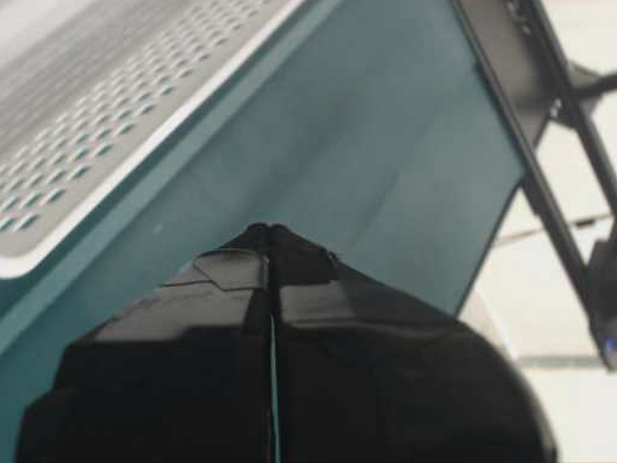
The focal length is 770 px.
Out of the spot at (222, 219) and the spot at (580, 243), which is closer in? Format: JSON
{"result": "spot at (222, 219)"}
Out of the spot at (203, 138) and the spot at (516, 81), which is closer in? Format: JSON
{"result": "spot at (203, 138)"}
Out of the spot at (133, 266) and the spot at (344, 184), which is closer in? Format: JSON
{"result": "spot at (133, 266)"}
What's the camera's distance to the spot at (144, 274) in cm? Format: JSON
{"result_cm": 45.0}
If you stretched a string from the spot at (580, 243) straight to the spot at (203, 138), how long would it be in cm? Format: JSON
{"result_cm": 62.9}
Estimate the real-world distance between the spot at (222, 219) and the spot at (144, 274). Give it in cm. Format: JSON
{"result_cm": 7.4}
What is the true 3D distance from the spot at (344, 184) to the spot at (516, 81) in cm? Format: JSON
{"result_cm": 34.2}
